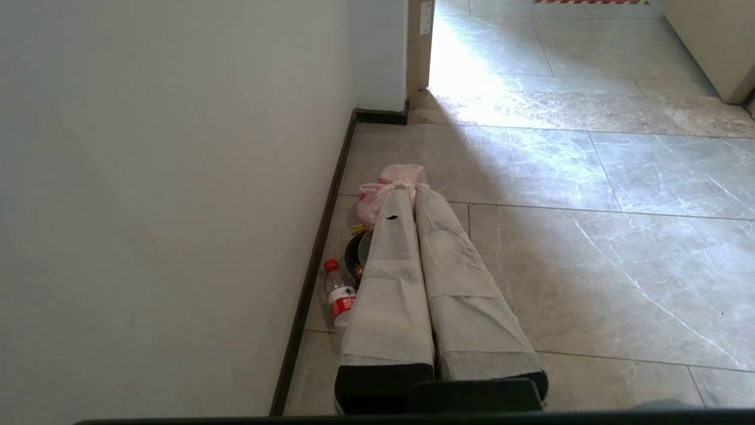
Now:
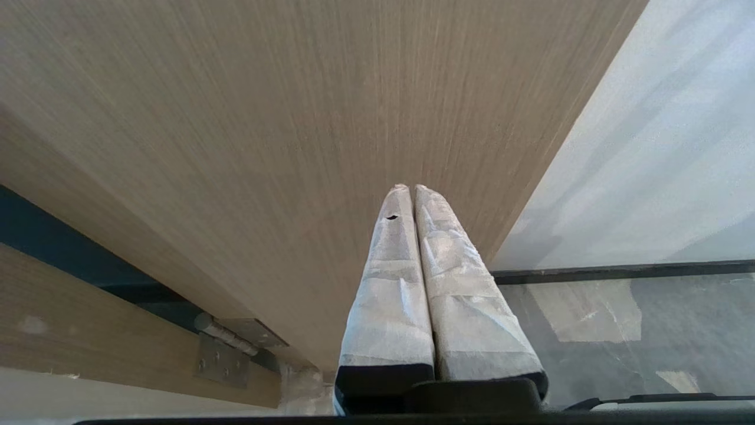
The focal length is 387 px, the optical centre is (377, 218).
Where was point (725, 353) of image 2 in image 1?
[594, 389]
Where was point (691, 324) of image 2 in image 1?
[561, 368]
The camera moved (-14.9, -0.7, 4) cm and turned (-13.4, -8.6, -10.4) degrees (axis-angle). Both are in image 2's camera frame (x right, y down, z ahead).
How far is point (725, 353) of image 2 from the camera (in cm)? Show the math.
Same point in image 1: (594, 389)
Lens distortion: small
With the camera's turn undone = (594, 389) rotated by (13.4, 8.6, 10.4) degrees = (626, 341)
Parallax in x = 626 − 725 = -99 px
Pixels from centre = 626 − 377 = 249 px
Depth = (focal length × move right − pixels from centre × move ahead) / parallax = (387 × (-14.9) − 249 × 4) / (-99) = (-5766.3 − 996) / (-99) = -6762.3 / (-99) = 68.3 cm
